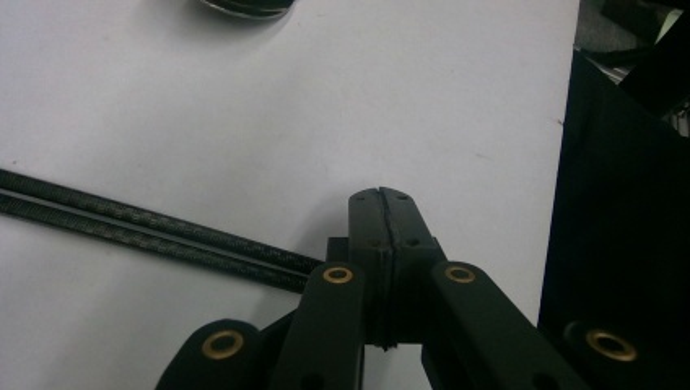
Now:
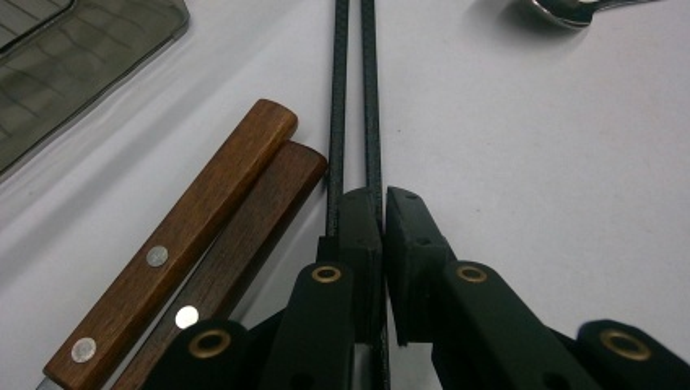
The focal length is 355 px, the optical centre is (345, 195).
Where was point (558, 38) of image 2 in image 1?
[254, 27]
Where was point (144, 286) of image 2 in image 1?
out of view
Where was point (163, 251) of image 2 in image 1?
out of view
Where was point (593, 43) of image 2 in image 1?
[292, 32]
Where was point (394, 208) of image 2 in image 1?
on the gripper
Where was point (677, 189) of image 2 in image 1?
[354, 191]
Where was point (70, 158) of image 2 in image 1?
out of view
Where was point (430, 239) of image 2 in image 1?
on the gripper
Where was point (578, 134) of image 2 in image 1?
[255, 140]
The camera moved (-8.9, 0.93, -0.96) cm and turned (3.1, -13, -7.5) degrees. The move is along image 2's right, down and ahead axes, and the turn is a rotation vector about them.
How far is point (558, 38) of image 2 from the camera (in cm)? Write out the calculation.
In image 1: (254, 27)
Lens distortion: small
Without the rotation = (254, 27) rotated by (-3.1, 13, 7.5) degrees = (358, 49)
Shift in x = 358 - 558 = -200 px
Pixels from centre = 358 - 345 = 13 px
Depth = (focal length * move right - pixels from centre * move ahead) / shift = (355 * (-8.9) - 13 * (-0.96)) / (-200) = (-3159.5 - (-12.48)) / (-200) = -3147.02 / (-200) = 15.7 cm
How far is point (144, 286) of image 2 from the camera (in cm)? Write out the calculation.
In image 1: out of view, so can't triangulate
Depth ≈ 9.7 cm
